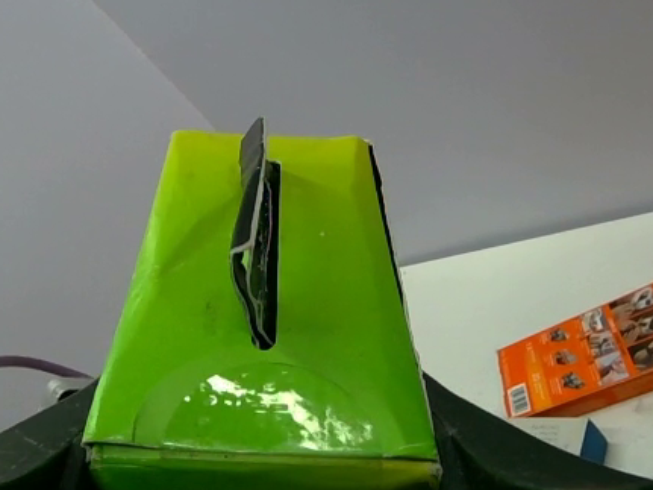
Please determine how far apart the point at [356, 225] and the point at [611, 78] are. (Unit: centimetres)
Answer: The distance is about 57.5 cm.
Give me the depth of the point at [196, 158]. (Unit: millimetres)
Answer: About 131 mm from the camera.
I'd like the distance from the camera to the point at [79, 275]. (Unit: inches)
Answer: Close to 29.2 in.
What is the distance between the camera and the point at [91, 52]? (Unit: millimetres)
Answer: About 813 mm.
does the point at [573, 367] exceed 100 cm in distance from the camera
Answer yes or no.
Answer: No.
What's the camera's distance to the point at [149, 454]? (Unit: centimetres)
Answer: That's 7.7 cm.
